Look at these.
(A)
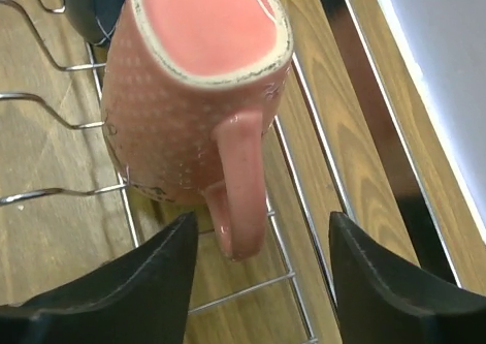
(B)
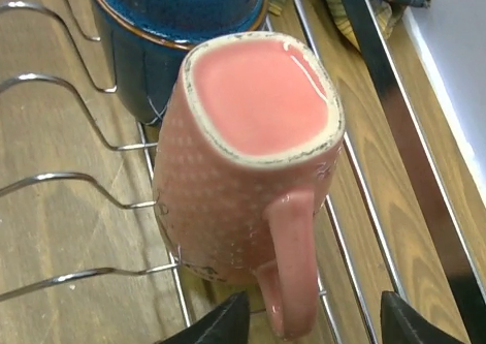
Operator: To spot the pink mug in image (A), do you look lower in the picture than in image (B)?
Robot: no
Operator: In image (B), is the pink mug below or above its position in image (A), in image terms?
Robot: below
